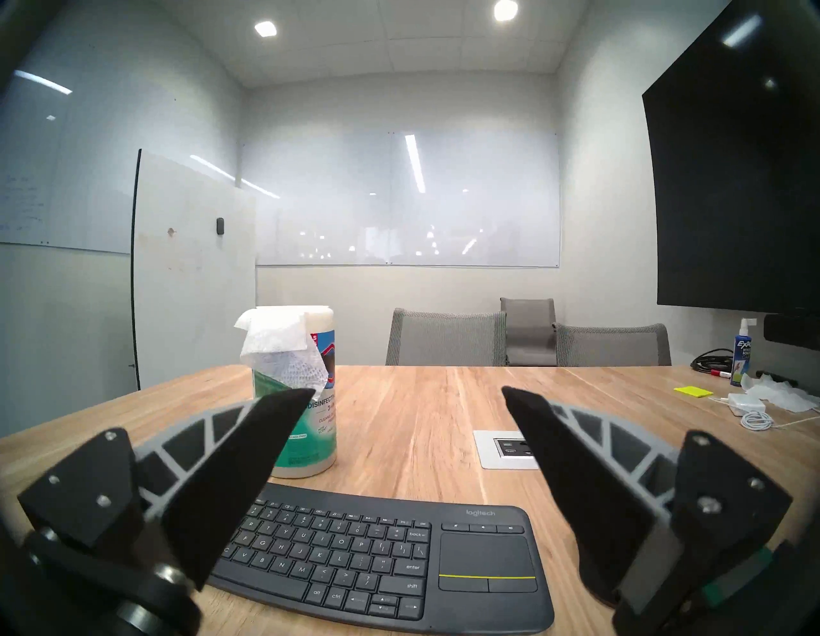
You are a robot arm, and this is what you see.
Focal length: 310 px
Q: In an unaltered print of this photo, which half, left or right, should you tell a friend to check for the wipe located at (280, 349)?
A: left
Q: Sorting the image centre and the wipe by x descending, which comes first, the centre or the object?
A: the centre
